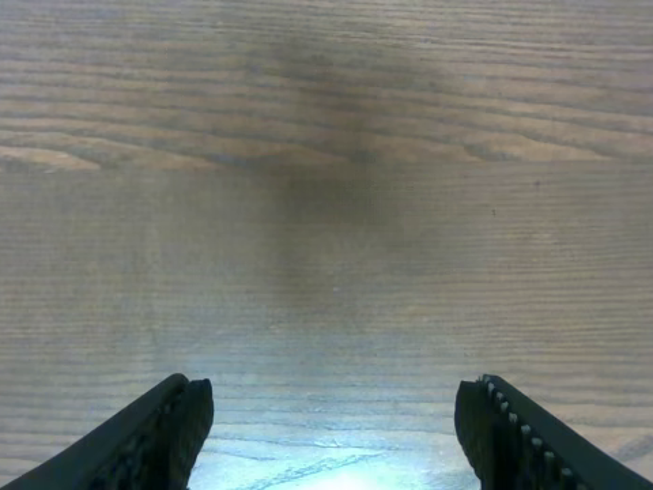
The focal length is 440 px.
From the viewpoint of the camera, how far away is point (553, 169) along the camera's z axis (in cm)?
29.9

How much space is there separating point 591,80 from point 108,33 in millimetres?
342

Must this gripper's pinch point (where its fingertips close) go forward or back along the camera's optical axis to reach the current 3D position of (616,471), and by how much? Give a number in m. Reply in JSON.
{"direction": "back", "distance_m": 0.037}

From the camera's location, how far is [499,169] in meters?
0.30

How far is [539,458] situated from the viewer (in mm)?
68

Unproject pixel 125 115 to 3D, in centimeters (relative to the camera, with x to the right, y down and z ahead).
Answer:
(-13.2, -8.5, 29.2)

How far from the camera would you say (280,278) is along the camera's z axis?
0.28 metres

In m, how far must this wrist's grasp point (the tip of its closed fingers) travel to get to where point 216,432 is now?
0.19

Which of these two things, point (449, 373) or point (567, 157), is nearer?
point (449, 373)

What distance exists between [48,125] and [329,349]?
231 mm

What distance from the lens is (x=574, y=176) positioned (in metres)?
0.30

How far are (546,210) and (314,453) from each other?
0.706ft

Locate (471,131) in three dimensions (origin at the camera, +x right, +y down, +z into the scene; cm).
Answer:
(10.0, -7.8, 30.1)

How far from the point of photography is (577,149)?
0.30 metres

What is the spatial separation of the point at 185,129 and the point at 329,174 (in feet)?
0.33

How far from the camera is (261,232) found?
281 mm

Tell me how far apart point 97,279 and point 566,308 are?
11.64 inches

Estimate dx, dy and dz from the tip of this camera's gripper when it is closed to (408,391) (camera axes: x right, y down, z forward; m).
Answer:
(0.049, 0.055, 0.172)

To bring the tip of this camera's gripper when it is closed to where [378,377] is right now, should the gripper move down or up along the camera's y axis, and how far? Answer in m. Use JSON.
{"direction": "down", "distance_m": 0.047}

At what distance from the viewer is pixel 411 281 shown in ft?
0.92

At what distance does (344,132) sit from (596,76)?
191 millimetres

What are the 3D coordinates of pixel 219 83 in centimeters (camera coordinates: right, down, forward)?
(-7.2, -10.9, 29.9)

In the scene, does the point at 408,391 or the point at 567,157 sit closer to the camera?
the point at 408,391

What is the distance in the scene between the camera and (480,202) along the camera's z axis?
0.29 m
